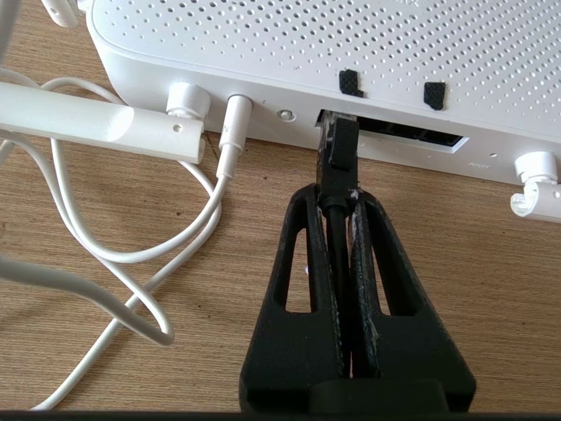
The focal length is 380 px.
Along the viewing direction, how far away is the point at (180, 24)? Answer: 11.2 cm
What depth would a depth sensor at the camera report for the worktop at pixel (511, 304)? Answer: 13.4 cm
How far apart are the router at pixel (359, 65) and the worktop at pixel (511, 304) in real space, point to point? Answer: 10.2 cm
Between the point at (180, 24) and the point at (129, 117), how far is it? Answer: 3.1 cm
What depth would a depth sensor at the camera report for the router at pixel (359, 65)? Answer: 11.5 cm
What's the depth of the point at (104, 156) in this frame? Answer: 13.7 cm
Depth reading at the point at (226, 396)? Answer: 11.4 cm
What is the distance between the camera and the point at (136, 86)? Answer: 12.1 cm
